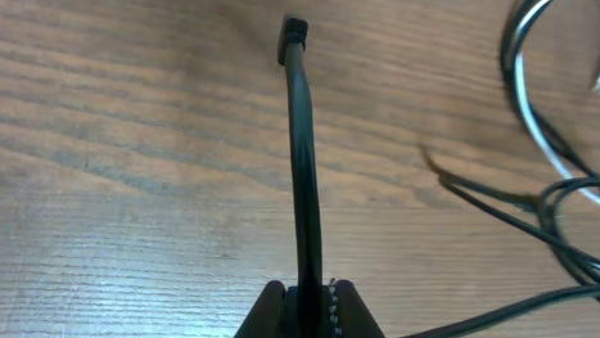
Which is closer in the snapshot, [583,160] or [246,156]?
[246,156]

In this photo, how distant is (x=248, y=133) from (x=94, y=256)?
107mm

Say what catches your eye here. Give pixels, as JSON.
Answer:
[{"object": "white cable", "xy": [522, 98]}, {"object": "black cable", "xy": [301, 157]}]

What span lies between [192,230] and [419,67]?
0.177 meters

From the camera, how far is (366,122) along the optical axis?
26.4cm

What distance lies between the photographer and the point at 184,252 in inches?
9.37

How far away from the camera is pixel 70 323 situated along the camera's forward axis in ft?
0.735

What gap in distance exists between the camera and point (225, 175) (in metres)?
0.243

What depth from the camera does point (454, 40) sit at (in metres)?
0.280

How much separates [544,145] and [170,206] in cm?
26.2

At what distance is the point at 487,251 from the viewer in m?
0.289

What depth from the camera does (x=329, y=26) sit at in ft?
0.843

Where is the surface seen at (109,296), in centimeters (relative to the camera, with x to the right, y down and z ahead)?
(-10.3, 6.9, 22.8)

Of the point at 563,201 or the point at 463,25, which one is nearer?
the point at 463,25

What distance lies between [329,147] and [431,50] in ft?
0.319

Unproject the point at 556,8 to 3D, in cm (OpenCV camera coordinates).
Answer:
(19.3, -12.0, 30.2)

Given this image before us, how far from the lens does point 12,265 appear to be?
0.216 metres

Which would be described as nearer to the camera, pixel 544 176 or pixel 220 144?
pixel 220 144
